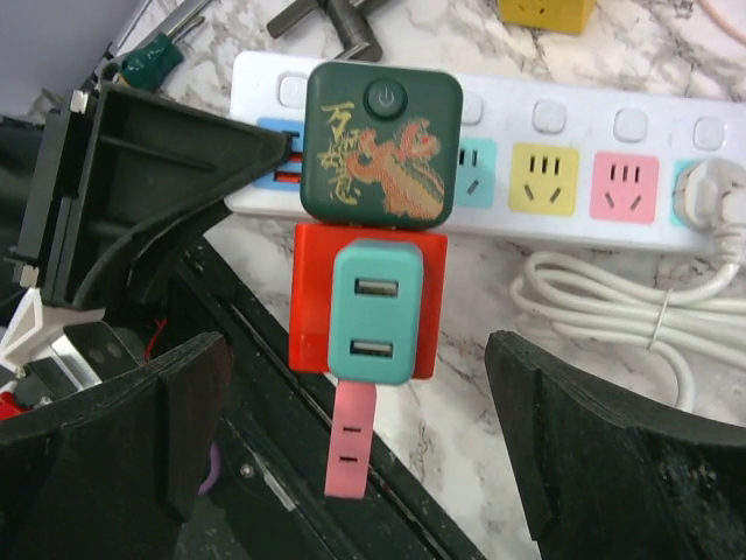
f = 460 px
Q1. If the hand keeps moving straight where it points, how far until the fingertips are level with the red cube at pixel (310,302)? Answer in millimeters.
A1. 26mm

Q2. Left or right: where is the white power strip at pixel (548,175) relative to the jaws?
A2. Right

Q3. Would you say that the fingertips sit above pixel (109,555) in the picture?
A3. Yes

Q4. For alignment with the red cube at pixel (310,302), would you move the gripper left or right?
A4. Left

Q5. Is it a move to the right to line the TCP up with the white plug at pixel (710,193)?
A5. Yes

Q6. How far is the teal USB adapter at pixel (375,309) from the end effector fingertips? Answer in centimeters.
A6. 2.1cm

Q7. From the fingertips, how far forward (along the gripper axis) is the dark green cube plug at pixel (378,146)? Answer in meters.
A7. 0.061m

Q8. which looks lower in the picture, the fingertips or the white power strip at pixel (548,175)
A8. The fingertips

